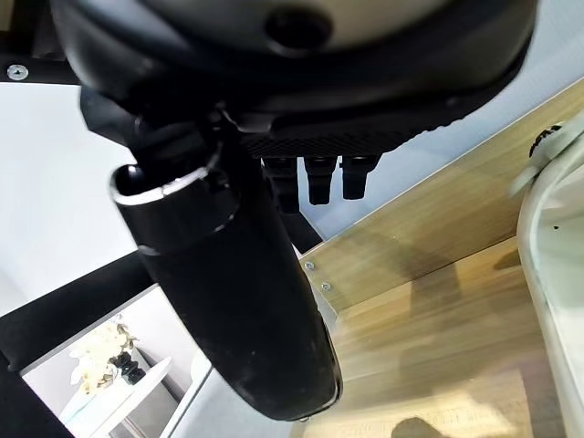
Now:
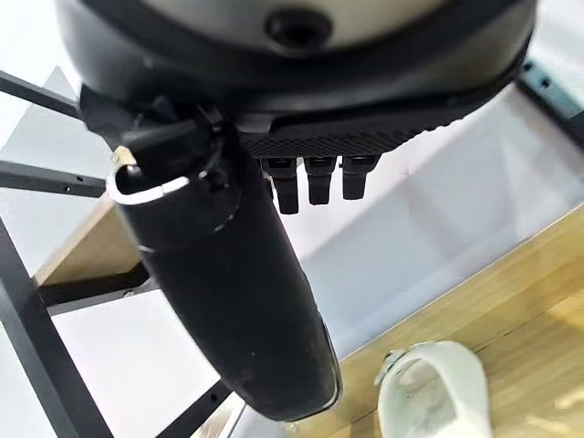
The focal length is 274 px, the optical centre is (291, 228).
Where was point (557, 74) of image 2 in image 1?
out of view
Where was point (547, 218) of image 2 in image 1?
out of view
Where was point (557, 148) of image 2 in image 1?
out of view
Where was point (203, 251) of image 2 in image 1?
on the gripper
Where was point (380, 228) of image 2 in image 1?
out of view
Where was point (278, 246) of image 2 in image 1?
on the gripper
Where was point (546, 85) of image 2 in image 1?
out of view
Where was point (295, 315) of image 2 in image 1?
on the gripper
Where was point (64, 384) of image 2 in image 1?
out of view
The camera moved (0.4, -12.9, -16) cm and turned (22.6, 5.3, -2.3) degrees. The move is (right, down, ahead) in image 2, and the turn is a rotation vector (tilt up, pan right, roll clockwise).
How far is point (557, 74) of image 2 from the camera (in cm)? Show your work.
Match in image 1: out of view, so can't triangulate
Estimated depth ≈ 34.7 cm
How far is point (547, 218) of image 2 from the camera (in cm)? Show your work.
Match in image 1: out of view, so can't triangulate
Estimated depth ≈ 34.8 cm
